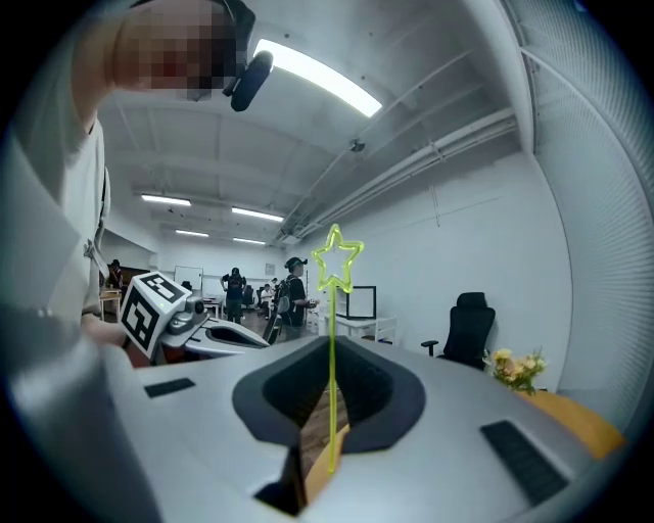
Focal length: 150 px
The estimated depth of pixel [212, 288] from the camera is 5.17 m.
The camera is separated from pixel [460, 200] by 1.56 m.
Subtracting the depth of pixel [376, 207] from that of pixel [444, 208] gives -1.10 m.
